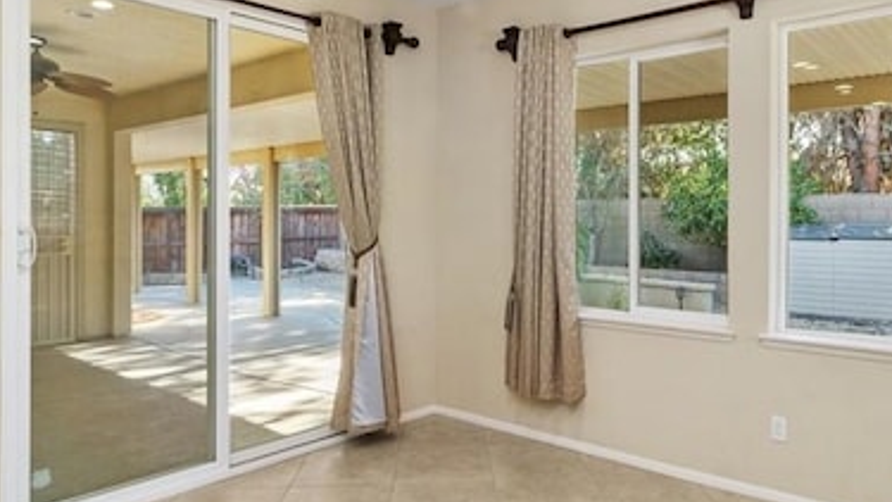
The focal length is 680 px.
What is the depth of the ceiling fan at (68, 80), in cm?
287.7
